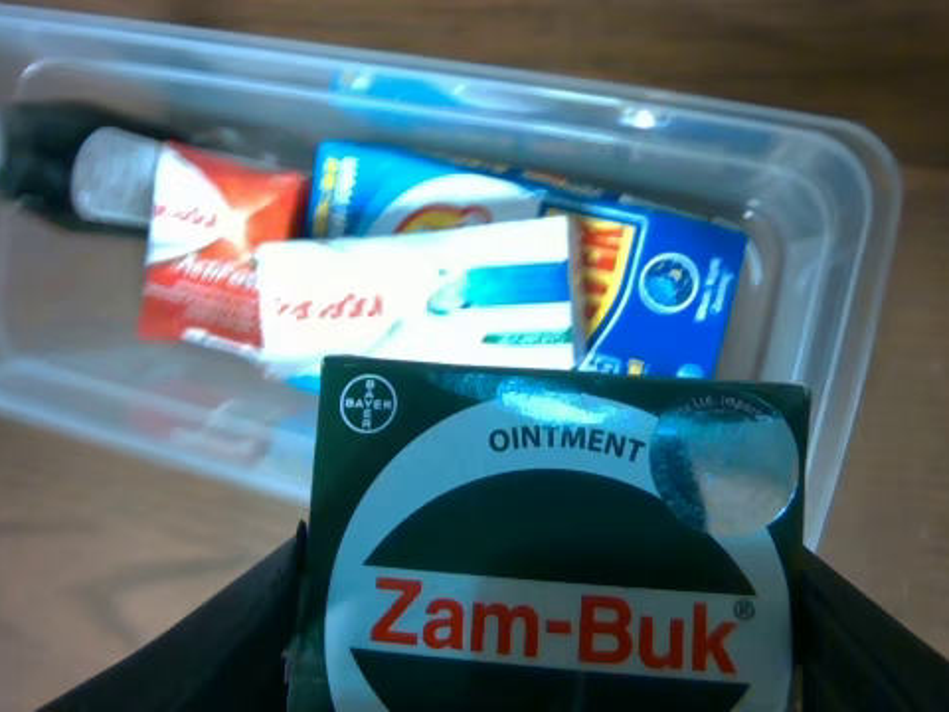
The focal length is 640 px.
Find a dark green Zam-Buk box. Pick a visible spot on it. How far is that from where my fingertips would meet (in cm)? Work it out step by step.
Where the fingertips would meet: at (542, 589), depth ≈ 9.5 cm
Dark green Zam-Buk box: at (556, 536), depth ≈ 7.6 cm
Forward = object depth − fingertip depth = 7.6 − 9.5 = -1.9 cm
Right of the fingertips ≈ 0.2 cm
Down from the fingertips ≈ -1.3 cm
Total distance = √(forward² + right² + down²) = √((-1.9)² + 0.2² + (-1.3)²) = 2.3 cm
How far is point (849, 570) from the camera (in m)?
0.255
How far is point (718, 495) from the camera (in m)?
0.076
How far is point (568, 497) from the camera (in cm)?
7.7
